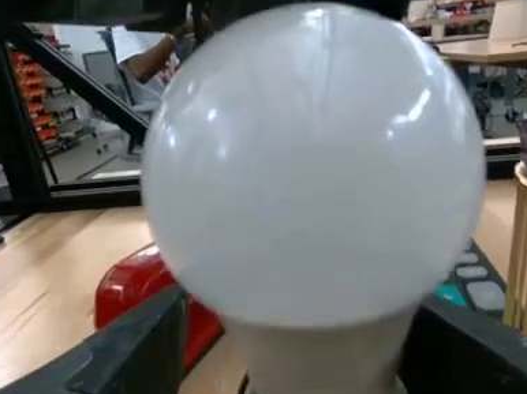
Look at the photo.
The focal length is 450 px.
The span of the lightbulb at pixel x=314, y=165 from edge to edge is 4.8 cm.
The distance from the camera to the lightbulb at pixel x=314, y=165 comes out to 5.6 cm.
